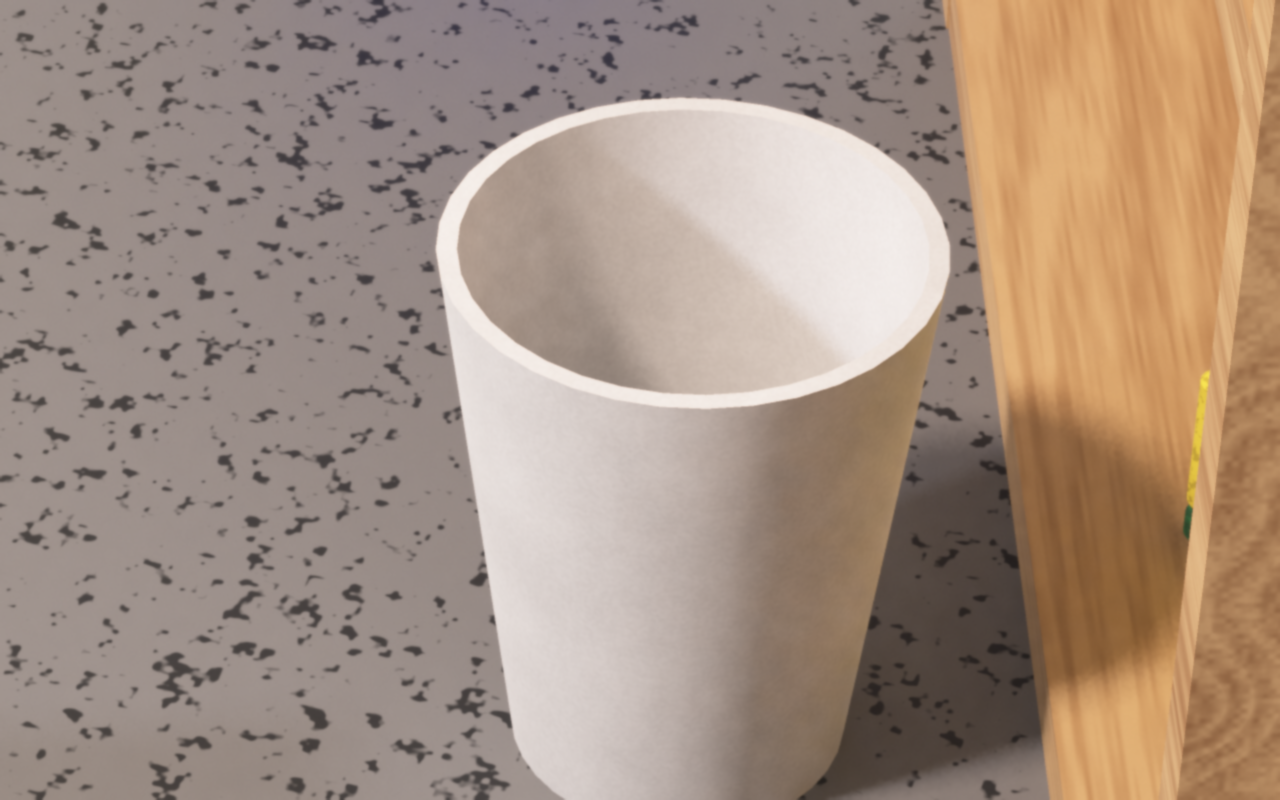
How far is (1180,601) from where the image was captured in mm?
783

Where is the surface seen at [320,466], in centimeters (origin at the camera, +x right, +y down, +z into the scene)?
(-5.4, 1.1, 82.4)

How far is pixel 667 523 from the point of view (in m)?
0.706

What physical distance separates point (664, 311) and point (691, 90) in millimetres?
155

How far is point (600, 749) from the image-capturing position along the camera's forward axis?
74.7 centimetres

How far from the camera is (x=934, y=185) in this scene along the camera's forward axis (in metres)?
0.891

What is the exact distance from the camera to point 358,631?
0.792 metres

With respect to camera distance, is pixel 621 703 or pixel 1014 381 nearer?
pixel 621 703

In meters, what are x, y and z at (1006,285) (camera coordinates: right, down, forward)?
(0.064, -0.020, 0.847)

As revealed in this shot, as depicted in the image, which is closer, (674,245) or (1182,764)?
(1182,764)

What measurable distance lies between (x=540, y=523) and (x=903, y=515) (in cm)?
11.6

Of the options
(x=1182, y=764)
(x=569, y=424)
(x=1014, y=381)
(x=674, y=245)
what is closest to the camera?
(x=1182, y=764)

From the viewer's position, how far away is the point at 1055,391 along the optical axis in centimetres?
82.4

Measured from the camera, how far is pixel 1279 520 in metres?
0.592

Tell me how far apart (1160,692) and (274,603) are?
0.146m

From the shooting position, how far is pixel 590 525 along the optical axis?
0.711 metres

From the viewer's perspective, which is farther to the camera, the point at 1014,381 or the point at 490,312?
the point at 1014,381

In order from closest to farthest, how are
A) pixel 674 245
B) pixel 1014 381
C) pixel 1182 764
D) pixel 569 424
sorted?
pixel 1182 764
pixel 569 424
pixel 674 245
pixel 1014 381

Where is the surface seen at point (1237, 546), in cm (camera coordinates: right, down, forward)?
(7.3, 1.8, 59.4)

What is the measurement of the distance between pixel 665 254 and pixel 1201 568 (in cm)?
17.8

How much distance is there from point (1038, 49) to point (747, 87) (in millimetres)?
55

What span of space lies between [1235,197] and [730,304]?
0.199m

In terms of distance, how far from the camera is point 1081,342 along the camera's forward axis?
835 millimetres
